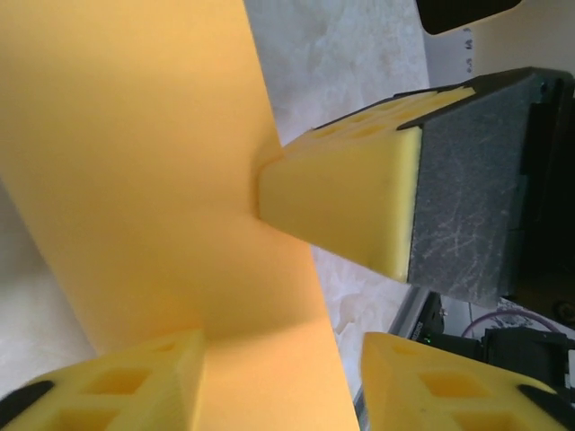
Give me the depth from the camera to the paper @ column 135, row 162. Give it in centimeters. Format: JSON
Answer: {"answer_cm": 8.2}
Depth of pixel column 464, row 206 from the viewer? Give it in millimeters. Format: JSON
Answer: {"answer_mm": 71}
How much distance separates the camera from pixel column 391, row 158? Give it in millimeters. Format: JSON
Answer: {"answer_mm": 63}
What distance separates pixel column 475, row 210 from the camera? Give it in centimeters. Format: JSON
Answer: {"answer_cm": 7.3}
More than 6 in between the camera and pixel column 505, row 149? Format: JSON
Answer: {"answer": false}
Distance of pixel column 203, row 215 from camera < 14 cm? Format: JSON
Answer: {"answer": true}
